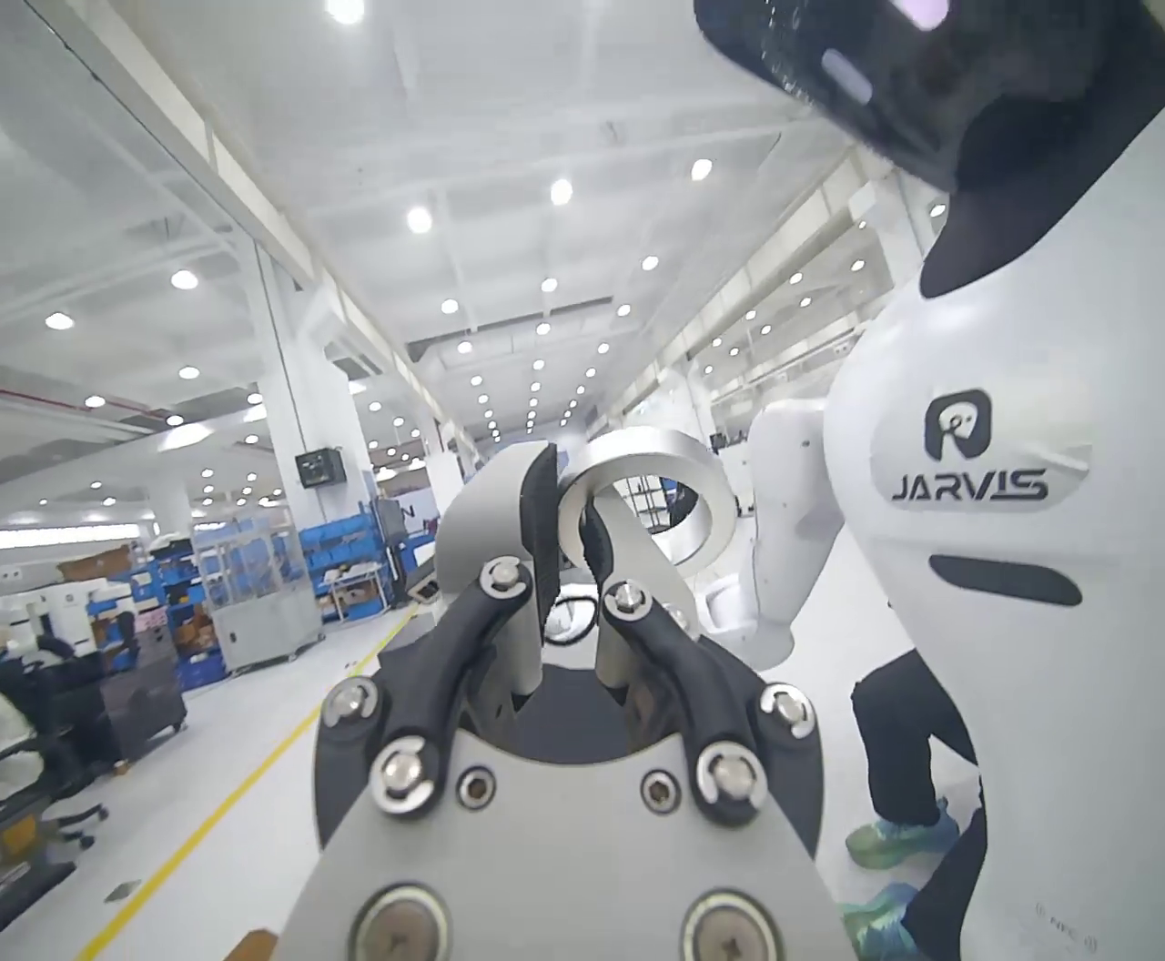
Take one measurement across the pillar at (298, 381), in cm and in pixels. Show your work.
True span: about 107.3 cm
Endpoints: (260, 391), (340, 371)
Span in the image = sqrt((340 - 260)^2 + (391 - 371)^2) = 82 px
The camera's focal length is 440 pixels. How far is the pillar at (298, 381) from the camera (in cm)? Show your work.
Depth = focal length * true span / span in the image = 440 * 107.3 / 82 = 575.8 cm
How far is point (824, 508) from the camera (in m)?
0.429
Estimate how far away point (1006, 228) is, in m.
0.199
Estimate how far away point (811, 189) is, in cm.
647.3
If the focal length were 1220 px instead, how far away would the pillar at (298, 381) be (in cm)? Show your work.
Depth = focal length * true span / span in the image = 1220 * 107.3 / 82 = 1596.4 cm
